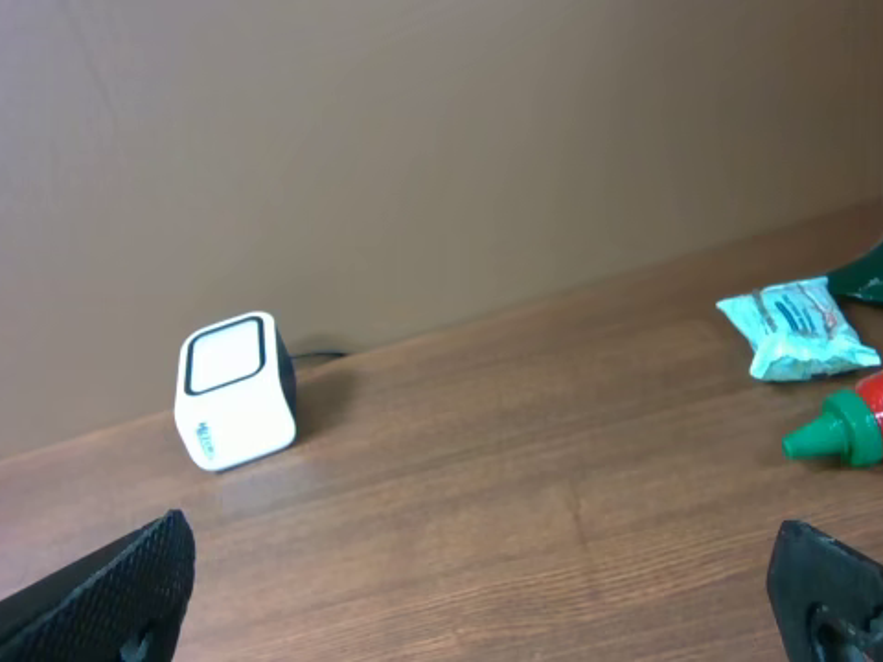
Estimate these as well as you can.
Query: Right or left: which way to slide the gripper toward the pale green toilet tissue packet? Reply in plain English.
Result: Right.
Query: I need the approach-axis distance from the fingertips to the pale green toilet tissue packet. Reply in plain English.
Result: Approx. 307 mm.
